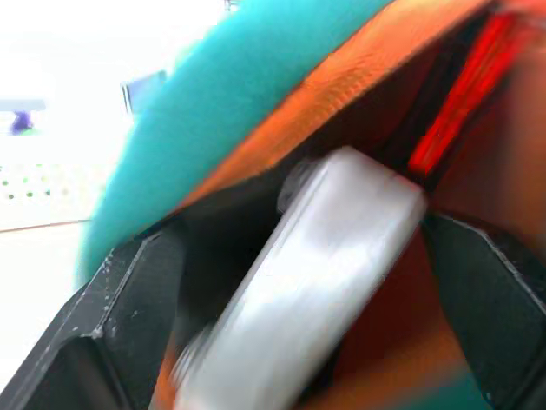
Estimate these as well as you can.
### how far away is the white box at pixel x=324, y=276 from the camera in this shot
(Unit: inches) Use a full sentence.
The distance from the camera to the white box at pixel x=324, y=276 is 3.4 inches.

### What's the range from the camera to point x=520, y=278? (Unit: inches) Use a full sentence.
The z-distance from the camera to point x=520, y=278 is 2.5 inches.

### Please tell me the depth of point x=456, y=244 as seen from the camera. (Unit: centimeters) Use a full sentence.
The estimated depth of point x=456, y=244 from the camera is 8.2 centimeters.

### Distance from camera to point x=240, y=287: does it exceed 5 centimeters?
yes

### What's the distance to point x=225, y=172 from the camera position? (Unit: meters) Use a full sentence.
Point x=225, y=172 appears at a camera distance of 0.079 meters.

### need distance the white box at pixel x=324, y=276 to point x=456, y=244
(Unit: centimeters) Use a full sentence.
The direct distance between the white box at pixel x=324, y=276 and point x=456, y=244 works out to 3.3 centimeters.

